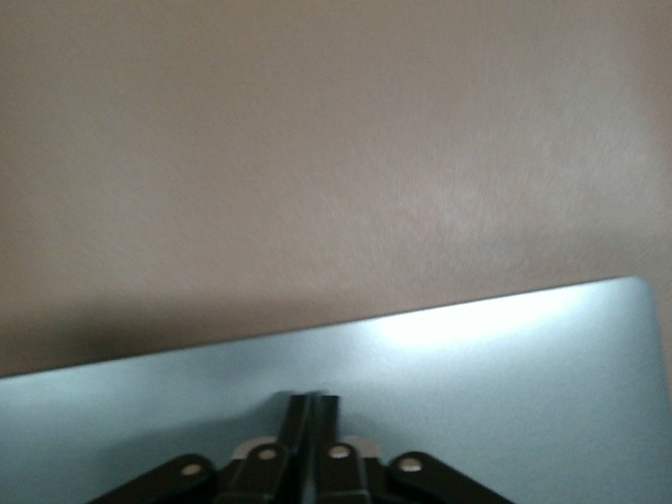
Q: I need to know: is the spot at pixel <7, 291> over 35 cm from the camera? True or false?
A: False.
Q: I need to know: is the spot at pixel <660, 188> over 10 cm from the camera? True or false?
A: True.
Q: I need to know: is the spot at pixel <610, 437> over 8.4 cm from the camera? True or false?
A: True.
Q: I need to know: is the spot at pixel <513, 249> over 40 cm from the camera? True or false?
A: False.
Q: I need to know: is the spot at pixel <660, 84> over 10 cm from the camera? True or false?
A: True.
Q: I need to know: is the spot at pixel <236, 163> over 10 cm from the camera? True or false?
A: True.
